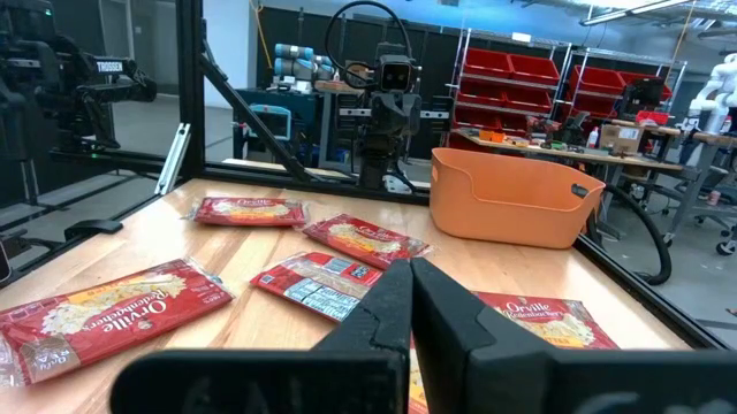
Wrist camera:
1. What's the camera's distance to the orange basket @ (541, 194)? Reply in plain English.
The image puts the orange basket @ (541, 194) at a depth of 72.6 centimeters.
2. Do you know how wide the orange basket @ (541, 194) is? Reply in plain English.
Measured across, the orange basket @ (541, 194) comes to 25.3 centimeters.
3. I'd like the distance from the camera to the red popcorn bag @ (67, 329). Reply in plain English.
The z-distance from the camera to the red popcorn bag @ (67, 329) is 29.4 centimeters.
